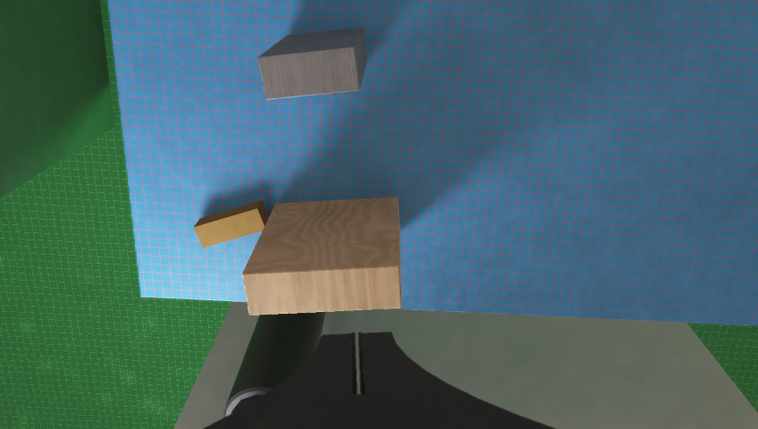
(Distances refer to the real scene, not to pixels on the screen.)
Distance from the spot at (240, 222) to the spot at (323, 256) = 5.5 inches
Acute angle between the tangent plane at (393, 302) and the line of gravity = 90 degrees
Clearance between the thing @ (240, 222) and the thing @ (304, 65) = 5.2 inches
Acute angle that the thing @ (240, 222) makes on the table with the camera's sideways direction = 18 degrees
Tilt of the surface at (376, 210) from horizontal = 90 degrees
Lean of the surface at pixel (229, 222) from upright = 89 degrees
